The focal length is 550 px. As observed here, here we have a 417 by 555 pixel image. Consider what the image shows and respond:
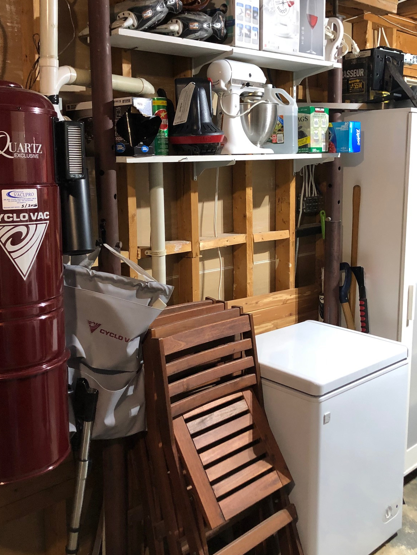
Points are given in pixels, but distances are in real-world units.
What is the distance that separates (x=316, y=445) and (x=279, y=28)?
5.29 ft

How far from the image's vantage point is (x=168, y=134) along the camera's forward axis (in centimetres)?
193

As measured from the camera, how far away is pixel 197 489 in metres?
1.75

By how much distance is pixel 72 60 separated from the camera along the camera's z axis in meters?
1.90

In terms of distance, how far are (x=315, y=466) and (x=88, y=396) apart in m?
0.84

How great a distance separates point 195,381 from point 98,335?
14.4 inches

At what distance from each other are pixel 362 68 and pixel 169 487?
6.90 ft

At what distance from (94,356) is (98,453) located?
0.56m

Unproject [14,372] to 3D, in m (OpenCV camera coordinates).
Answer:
(-0.47, 0.23, 1.35)

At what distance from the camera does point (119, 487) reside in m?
1.90

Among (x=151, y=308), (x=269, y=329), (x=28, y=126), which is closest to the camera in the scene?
(x=28, y=126)

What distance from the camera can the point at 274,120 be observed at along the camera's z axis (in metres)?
2.28

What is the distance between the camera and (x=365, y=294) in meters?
2.73

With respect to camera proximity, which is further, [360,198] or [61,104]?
[360,198]

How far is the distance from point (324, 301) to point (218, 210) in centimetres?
74

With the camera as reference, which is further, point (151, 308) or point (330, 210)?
point (330, 210)

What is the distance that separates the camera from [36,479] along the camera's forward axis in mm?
1889

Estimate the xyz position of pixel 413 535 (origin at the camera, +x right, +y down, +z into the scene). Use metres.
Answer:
(0.89, 1.11, 2.43)

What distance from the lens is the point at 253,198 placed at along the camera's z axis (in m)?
2.63

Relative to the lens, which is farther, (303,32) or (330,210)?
(330,210)

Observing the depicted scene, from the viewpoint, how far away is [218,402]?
1920 millimetres

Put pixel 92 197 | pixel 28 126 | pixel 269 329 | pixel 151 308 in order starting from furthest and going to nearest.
pixel 269 329
pixel 92 197
pixel 151 308
pixel 28 126

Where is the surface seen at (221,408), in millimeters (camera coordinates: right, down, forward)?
(46, 456, 1942)
